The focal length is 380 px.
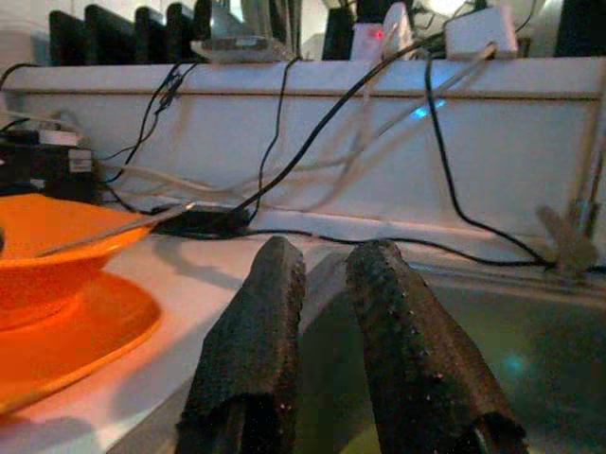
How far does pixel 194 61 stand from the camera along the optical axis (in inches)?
21.75

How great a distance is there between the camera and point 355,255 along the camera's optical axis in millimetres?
96

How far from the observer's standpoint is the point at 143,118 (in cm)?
60.2

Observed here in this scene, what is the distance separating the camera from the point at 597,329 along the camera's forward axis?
369mm

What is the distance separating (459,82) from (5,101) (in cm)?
76.5

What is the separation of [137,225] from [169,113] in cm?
36.8

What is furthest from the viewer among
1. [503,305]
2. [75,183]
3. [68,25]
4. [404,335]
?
[68,25]

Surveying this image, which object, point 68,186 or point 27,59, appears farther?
point 27,59

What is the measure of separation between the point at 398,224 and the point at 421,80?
179 millimetres

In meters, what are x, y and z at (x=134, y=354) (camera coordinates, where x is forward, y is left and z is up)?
(0.231, 0.102, -0.080)

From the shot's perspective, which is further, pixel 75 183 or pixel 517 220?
pixel 75 183

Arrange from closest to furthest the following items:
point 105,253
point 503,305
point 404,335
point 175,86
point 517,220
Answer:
1. point 404,335
2. point 105,253
3. point 503,305
4. point 517,220
5. point 175,86

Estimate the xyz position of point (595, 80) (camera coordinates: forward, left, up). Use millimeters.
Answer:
(402, -310, 150)

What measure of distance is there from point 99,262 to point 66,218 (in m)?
0.12

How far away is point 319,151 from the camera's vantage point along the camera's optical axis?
1.680 ft

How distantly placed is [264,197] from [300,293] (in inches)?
18.62

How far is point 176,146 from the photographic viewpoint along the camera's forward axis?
1.932ft

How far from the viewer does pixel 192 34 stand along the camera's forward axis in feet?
2.07

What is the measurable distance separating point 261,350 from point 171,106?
0.59 meters

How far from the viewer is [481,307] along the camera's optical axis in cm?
39.8

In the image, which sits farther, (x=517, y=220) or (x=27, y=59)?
(x=27, y=59)

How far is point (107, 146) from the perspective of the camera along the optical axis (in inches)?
25.17

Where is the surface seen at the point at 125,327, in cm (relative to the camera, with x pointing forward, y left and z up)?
(24.4, 11.4, -6.8)
